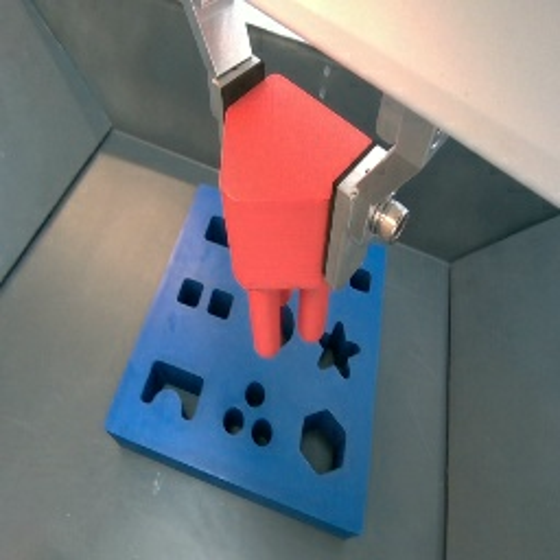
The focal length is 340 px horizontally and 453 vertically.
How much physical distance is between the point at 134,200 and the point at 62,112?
0.135 m

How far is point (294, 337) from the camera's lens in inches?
13.42

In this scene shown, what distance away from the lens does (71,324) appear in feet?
1.247

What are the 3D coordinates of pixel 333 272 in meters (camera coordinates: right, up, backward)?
(0.022, 0.002, -0.125)

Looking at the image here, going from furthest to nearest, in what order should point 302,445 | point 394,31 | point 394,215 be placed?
1. point 302,445
2. point 394,215
3. point 394,31

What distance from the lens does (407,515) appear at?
1.081ft

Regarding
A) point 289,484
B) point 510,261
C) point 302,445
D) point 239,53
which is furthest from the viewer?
point 510,261

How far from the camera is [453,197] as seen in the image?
1.340 feet

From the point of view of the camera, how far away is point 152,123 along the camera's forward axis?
19.26 inches

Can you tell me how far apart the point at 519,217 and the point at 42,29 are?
63.0 centimetres

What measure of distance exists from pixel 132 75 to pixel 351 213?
0.459 meters

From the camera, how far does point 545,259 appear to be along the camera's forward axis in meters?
0.358

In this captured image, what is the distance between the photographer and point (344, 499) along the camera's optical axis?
28.5 centimetres

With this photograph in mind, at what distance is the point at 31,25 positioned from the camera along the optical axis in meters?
0.445

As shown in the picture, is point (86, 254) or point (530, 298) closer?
point (530, 298)

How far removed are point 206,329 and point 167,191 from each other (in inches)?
7.93

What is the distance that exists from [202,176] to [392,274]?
281 mm

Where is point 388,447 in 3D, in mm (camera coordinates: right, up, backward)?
(120, -131, -355)

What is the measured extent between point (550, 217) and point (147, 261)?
467mm

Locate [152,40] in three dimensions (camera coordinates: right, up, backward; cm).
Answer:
(-15.4, 22.7, -42.7)

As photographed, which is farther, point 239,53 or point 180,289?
point 180,289

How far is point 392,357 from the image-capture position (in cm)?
39.7

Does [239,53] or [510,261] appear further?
[510,261]
